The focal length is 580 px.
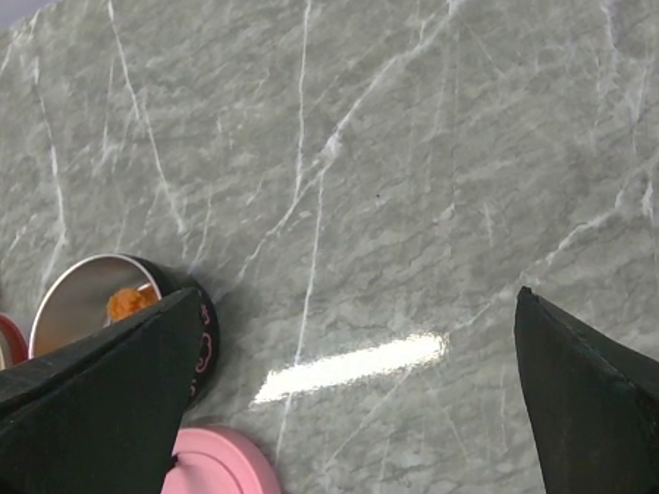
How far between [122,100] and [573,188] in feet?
1.296

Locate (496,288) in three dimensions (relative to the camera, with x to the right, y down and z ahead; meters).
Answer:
(0.105, 0.026, 0.355)

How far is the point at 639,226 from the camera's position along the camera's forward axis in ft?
1.072

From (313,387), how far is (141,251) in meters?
0.191

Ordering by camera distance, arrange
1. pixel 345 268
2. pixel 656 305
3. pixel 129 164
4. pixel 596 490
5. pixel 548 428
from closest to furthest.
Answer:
pixel 596 490 → pixel 548 428 → pixel 656 305 → pixel 345 268 → pixel 129 164

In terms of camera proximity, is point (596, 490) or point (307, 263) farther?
point (307, 263)

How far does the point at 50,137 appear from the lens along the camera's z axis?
560 millimetres

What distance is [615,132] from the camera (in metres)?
0.343

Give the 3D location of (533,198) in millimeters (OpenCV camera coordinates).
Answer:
(129, -31, 357)

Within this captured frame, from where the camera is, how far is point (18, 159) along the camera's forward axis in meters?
0.572

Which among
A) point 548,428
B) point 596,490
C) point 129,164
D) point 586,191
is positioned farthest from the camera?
point 129,164

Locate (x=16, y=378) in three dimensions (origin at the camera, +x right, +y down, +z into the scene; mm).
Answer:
(-47, 20, 92)

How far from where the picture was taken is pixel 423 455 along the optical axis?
35.3 centimetres

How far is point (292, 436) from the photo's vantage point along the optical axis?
15.45 inches

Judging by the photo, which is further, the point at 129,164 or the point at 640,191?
the point at 129,164

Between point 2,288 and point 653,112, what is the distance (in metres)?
0.547

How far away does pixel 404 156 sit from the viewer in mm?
401

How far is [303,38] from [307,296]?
0.681ft

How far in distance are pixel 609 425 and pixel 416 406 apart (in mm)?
286

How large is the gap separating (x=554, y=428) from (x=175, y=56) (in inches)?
19.12

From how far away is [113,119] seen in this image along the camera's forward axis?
52.9 centimetres

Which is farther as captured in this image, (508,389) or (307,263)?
(307,263)

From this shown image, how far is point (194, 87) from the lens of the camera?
0.497 m
